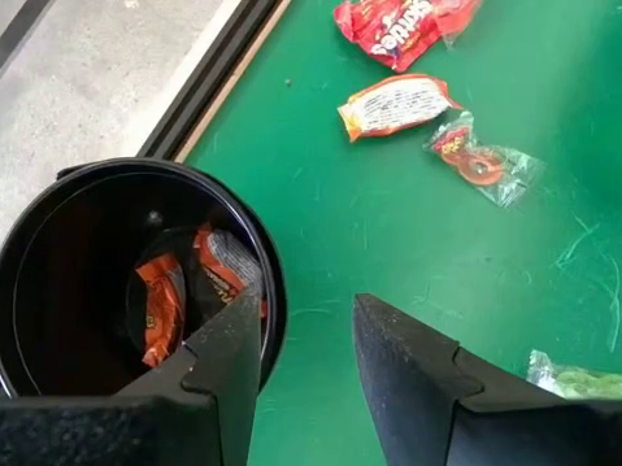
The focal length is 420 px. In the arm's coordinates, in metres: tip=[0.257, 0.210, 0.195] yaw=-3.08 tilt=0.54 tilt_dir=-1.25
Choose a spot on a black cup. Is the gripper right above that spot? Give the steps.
Black cup: pixel (130, 292)
Spot straight below the gripper: (327, 311)
Error right in the picture ~ -0.148 m
Error up in the picture ~ 0.014 m
Picture right, in the arm's axes = (cos(yaw), sin(yaw)) = (cos(-3.08), sin(-3.08)) = (-0.998, -0.062)
Picture up, in the arm's axes = (-sin(yaw), cos(yaw)) = (0.062, -0.998)
Move = error right * picture right + error up * picture up = -0.148 * (-0.998, -0.062) + 0.014 * (0.062, -0.998) = (0.149, -0.005) m
New position = tip + move = (0.257, 0.210) + (0.149, -0.005) = (0.406, 0.205) m
Length of the move = sqrt(0.149**2 + (-0.005)**2) = 0.149 m
Lined up (within 0.02 m)? 0.149 >= 0.02, so no
